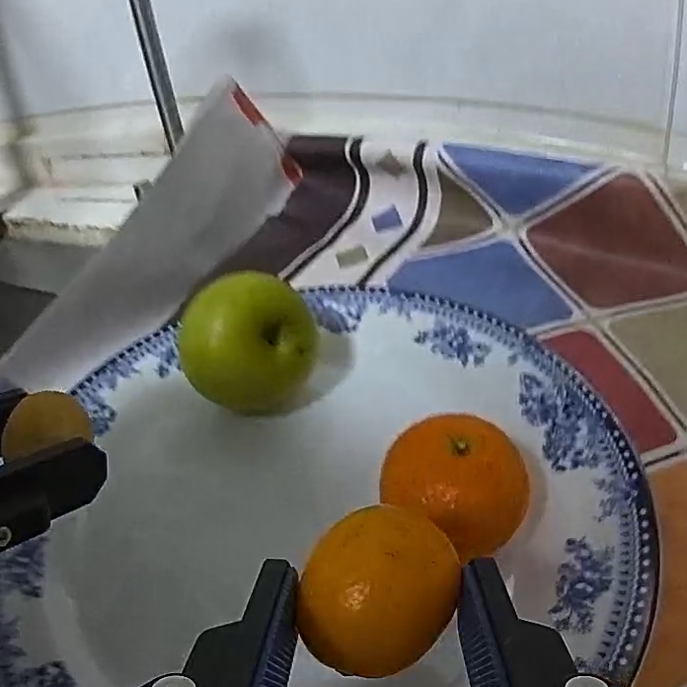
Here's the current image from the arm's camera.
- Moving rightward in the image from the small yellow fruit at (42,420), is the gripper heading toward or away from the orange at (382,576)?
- toward
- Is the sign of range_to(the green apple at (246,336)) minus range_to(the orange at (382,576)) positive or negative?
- positive
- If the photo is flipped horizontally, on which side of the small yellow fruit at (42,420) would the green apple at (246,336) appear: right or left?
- left
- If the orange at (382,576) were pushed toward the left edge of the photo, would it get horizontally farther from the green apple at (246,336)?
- no
